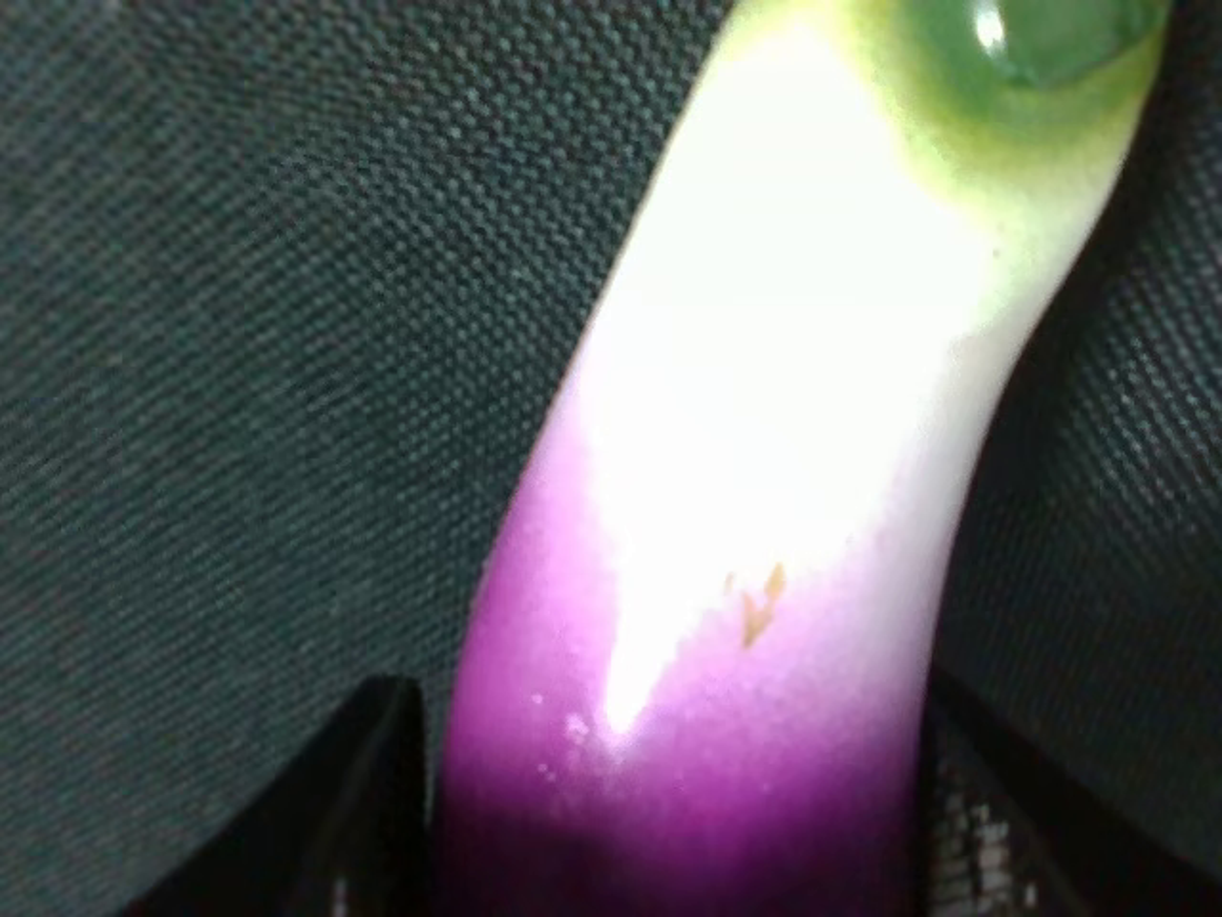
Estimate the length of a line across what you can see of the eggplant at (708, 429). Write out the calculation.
Real size ≈ 3.2 cm
Edges: (562, 387), (960, 503)
Apparent size = sqrt((960 - 562)^2 + (503 - 387)^2) = 415 px
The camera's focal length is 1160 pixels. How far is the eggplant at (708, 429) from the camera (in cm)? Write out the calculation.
Distance from the camera = focal length * real size / apparent size = 1160 * 3.2 / 415 = 8.9 cm
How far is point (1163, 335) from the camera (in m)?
0.125
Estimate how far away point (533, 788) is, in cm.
8.9
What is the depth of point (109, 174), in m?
0.125
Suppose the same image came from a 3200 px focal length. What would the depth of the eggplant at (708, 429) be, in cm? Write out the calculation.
Distance from the camera = focal length * real size / apparent size = 3200 * 3.2 / 415 = 24.7 cm
